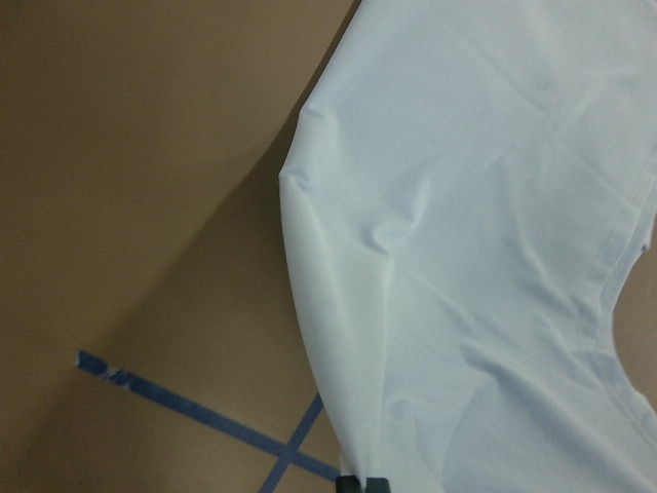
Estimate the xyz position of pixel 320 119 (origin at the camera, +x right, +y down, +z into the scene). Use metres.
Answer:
(-0.006, -0.089, 0.327)

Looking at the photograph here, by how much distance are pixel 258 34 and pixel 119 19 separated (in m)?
0.083

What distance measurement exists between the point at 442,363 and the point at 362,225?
12.8 centimetres

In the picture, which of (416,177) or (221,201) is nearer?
(221,201)

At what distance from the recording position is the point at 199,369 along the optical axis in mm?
311

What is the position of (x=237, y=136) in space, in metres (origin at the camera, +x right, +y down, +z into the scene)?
(-0.059, -0.073, 0.309)

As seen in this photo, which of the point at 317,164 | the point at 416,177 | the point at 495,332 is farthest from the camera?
the point at 495,332

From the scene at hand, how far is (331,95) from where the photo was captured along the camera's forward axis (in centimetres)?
32.9

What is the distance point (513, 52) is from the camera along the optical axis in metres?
0.385

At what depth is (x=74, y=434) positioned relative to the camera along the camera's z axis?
0.287m

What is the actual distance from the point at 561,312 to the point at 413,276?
0.158m

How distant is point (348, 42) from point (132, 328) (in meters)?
0.237

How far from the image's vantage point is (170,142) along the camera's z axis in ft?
0.967

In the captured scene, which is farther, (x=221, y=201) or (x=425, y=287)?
(x=425, y=287)

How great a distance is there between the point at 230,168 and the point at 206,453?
189 mm

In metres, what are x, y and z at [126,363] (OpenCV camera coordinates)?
(-0.125, 0.070, 0.295)

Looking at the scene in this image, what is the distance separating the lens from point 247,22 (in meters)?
0.307

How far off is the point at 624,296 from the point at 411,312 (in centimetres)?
24.0

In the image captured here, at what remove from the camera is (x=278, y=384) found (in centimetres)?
33.1

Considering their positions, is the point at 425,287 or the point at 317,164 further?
the point at 425,287

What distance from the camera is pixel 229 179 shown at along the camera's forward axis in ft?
1.012

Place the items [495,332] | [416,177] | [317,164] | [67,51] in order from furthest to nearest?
[495,332], [416,177], [317,164], [67,51]

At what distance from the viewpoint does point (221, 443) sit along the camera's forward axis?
320 millimetres
